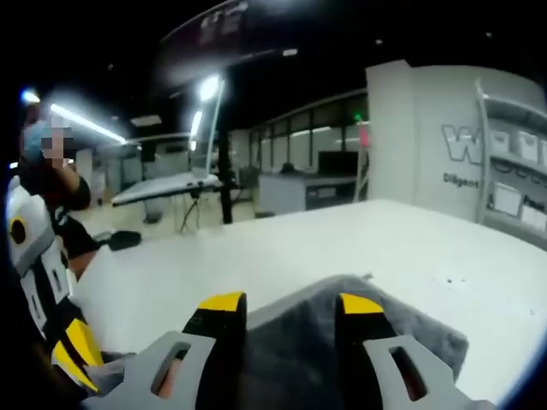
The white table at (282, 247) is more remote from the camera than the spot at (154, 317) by 0.2 m.
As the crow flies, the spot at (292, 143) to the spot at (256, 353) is 4.8 m.
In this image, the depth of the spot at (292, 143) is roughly 4.5 m.
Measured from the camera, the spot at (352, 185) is 2.4 m away.
